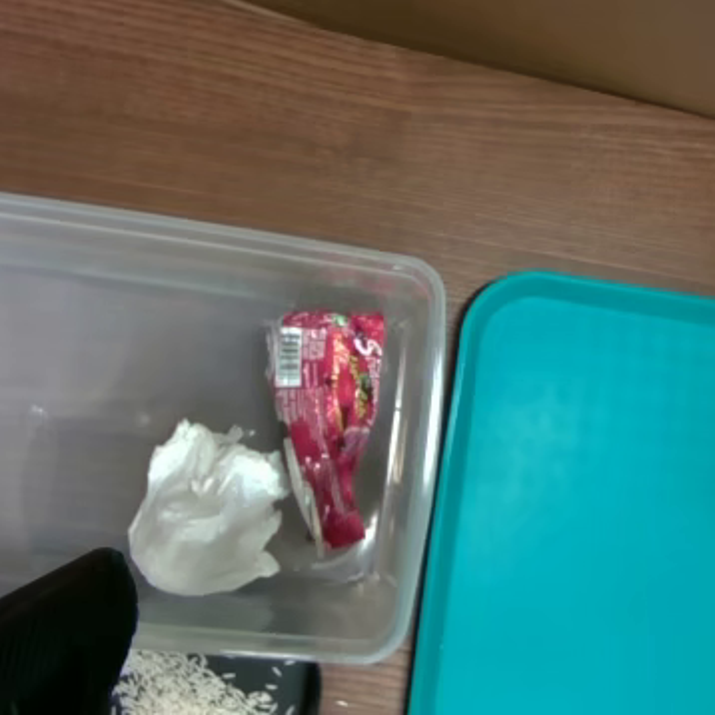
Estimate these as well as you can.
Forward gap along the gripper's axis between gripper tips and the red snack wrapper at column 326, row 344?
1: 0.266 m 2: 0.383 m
1
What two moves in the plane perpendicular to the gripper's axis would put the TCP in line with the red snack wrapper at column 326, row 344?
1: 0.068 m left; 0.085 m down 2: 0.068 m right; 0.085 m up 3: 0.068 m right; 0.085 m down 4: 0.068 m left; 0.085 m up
1
